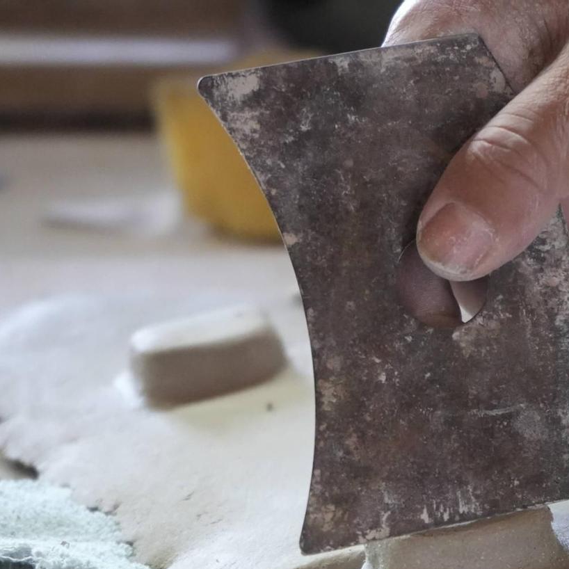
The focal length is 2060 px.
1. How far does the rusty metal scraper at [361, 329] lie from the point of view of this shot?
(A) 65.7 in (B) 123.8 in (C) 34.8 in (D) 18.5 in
D
